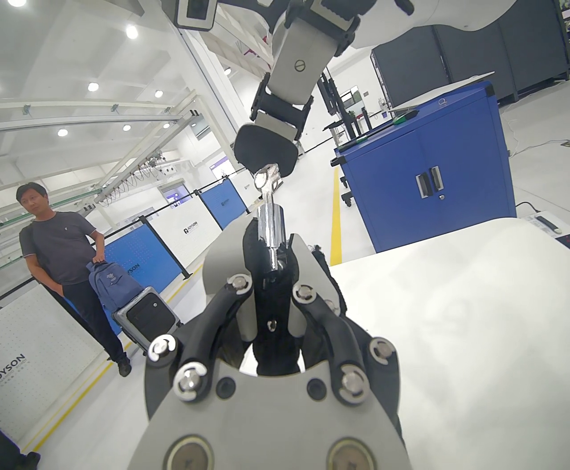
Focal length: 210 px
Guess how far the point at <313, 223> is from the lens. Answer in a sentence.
The depth is 274 centimeters.
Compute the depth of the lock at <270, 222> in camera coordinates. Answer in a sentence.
I'd say 13 centimeters.
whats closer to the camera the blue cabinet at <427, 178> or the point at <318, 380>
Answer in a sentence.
The point at <318, 380> sits closer.
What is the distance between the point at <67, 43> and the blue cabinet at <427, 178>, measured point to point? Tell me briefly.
roughly 549 centimeters
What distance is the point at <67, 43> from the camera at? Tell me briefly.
305 centimeters, roughly.
